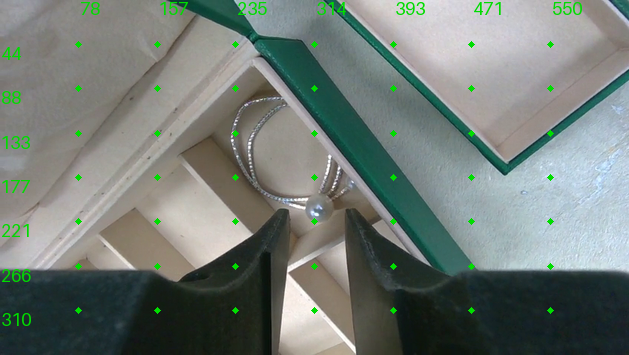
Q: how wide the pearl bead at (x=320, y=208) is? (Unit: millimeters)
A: That'd be about 15 millimeters.
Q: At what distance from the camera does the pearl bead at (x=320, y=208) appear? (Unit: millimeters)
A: About 174 millimeters from the camera.
